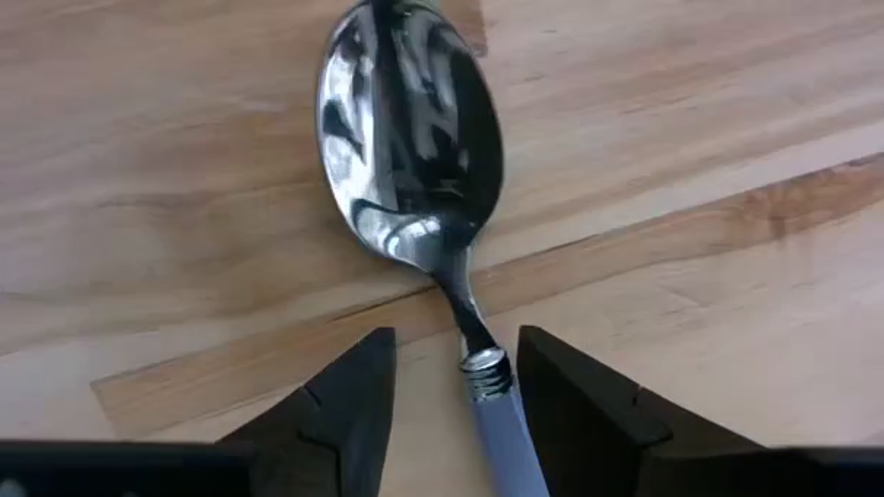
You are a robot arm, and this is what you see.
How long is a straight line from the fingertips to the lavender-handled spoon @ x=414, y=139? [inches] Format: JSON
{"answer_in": 2}
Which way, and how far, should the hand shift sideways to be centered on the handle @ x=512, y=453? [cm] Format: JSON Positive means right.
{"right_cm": 1}
